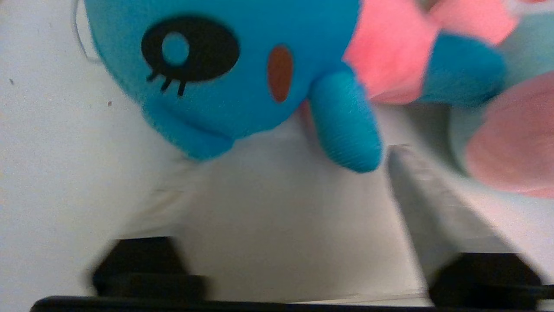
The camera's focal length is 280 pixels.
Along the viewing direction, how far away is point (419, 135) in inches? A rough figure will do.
~7 inches
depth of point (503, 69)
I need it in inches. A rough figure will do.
~5 inches
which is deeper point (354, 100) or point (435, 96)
point (435, 96)
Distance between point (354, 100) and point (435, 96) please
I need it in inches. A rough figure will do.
~2 inches
